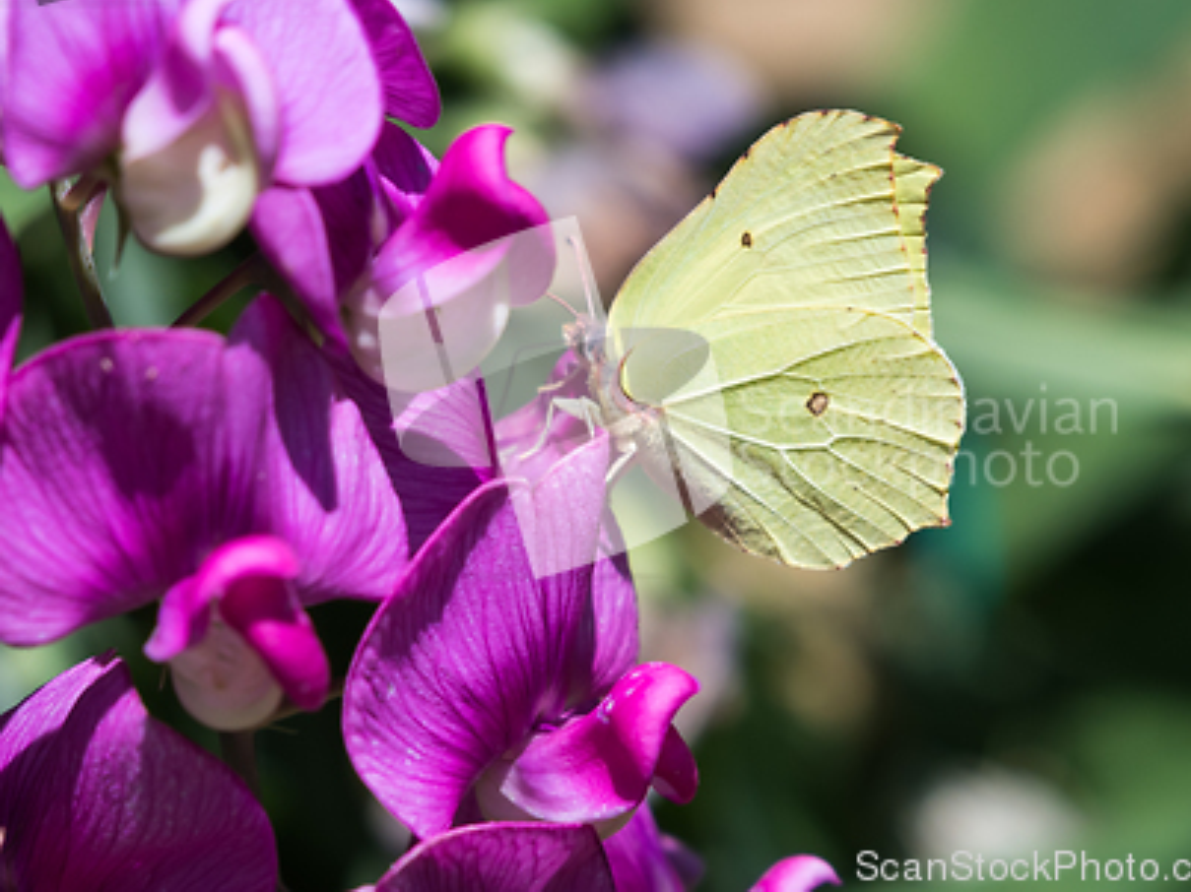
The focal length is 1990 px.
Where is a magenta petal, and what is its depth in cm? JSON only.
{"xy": [465, 663], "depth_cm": 13.4}
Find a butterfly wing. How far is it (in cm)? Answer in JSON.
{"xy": [802, 347], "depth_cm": 17.6}
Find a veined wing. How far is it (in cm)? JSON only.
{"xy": [796, 231], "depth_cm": 17.2}
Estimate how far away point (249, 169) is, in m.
0.13
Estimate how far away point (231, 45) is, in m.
0.12
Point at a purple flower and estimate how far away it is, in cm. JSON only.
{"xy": [515, 669], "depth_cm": 13.8}
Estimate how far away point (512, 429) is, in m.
0.15
